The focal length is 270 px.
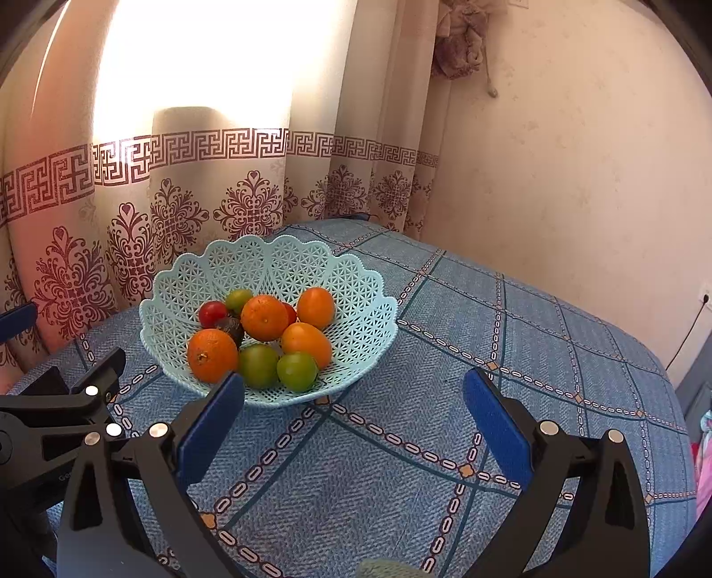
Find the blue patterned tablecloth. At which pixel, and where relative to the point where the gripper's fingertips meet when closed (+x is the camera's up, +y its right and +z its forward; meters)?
(490, 338), offset (-0.018, 0.163, 0.169)

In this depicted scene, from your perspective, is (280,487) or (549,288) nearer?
(280,487)

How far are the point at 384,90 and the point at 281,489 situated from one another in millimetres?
716

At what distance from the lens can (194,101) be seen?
0.282 meters

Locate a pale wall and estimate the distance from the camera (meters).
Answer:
(556, 177), 0.762 meters

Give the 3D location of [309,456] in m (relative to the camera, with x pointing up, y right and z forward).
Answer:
(-0.109, -0.029, 0.158)

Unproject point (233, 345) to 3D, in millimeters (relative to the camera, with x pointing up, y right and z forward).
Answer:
(-37, -85, 179)

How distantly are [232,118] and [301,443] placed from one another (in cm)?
43.1

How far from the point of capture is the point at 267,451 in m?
0.156

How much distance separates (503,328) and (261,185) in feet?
1.355

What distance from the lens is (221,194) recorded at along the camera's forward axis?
38.9cm

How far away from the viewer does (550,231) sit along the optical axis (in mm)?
854

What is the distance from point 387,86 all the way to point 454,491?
0.750m

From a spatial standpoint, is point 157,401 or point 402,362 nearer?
point 157,401

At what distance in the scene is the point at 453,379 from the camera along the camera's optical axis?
24.1cm

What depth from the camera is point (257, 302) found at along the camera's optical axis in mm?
212

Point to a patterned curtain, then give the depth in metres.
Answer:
(178, 195), 0.345 metres

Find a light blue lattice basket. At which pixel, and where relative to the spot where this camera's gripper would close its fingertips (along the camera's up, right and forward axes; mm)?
[187,284], offset (45, -166, 108)

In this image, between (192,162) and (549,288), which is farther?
(549,288)

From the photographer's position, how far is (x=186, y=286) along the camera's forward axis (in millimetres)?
235

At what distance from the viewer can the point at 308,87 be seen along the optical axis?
400mm
